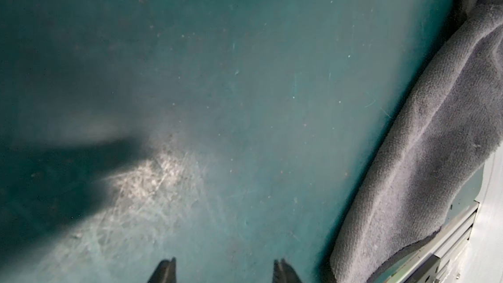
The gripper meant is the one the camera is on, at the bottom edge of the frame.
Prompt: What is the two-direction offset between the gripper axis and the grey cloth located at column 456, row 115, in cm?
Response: Move 20.5 cm right and 3.3 cm down.

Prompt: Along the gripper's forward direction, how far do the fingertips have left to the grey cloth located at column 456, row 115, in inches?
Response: Close to 6.9 in.

